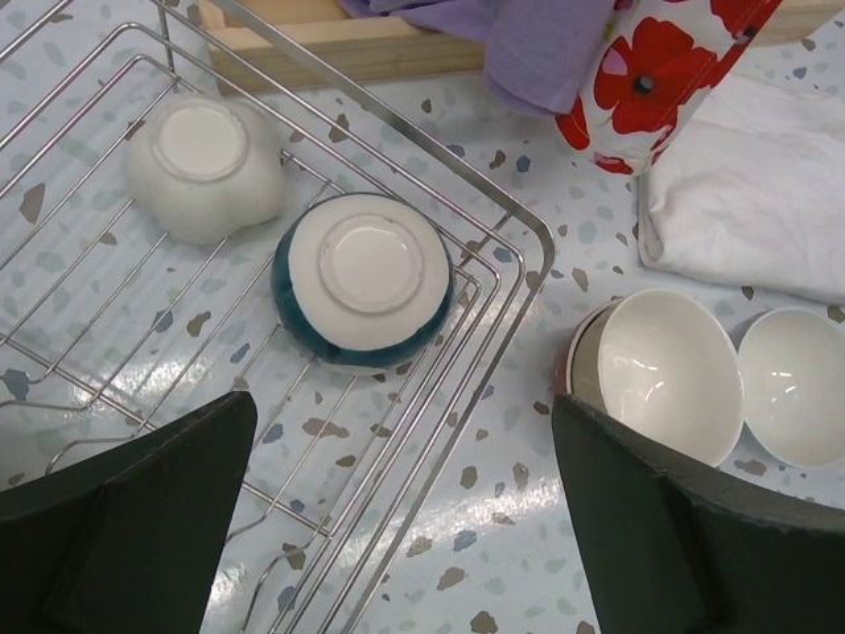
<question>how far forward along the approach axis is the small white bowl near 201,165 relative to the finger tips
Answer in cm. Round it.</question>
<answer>~18 centimetres</answer>
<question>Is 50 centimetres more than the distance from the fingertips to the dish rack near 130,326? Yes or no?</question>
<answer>yes</answer>
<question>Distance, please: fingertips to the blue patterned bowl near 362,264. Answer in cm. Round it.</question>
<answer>~15 centimetres</answer>
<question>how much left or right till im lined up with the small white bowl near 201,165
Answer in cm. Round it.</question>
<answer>left: 12 centimetres</answer>
